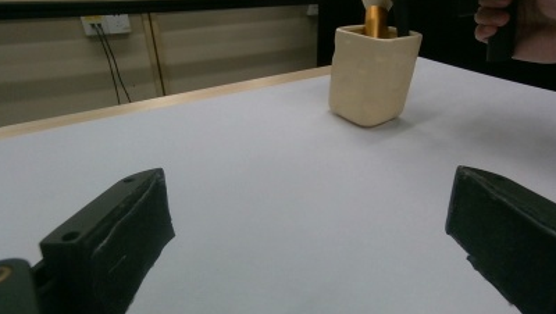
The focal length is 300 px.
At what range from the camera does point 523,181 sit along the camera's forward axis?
0.968ft

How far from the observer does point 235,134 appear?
36.3 centimetres

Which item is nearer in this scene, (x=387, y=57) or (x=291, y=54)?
(x=387, y=57)

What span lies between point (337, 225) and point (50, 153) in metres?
0.305

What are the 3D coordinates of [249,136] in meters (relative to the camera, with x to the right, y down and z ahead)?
(-0.034, -0.024, 0.359)

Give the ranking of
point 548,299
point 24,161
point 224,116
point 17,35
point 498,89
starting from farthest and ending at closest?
1. point 17,35
2. point 498,89
3. point 224,116
4. point 24,161
5. point 548,299

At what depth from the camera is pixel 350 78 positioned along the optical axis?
0.362 meters

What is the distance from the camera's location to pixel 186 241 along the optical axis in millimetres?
223

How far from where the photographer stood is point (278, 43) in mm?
1760

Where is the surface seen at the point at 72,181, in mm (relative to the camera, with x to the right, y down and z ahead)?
(-191, 23, 279)

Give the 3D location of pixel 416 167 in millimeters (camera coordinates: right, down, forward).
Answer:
(143, 11, 312)

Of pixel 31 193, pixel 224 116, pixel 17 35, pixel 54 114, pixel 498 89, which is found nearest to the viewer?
pixel 31 193

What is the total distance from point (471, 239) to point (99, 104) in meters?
1.536

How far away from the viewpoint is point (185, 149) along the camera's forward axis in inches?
13.07

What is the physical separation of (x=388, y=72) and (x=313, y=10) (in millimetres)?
1611

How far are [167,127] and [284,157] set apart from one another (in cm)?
15.8

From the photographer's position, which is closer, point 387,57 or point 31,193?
point 31,193

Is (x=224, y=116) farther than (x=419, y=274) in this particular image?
Yes

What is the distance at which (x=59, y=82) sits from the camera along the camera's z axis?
1.215m

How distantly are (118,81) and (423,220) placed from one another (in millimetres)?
1427

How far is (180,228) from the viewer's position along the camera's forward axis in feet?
0.767

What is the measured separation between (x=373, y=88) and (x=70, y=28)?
1.291 metres

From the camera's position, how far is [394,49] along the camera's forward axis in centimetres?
32.7
